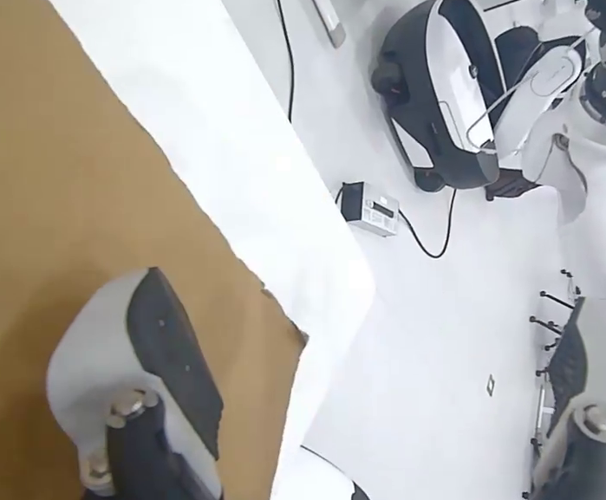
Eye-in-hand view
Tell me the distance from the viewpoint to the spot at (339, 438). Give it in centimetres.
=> 138.0 cm
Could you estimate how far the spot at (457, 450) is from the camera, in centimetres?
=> 196.6 cm
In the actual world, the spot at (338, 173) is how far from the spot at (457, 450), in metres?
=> 1.559 m
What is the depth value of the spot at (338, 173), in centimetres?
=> 139.0 cm
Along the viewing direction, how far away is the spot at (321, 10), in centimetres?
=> 136.0 cm
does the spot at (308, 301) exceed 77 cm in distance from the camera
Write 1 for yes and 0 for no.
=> 0
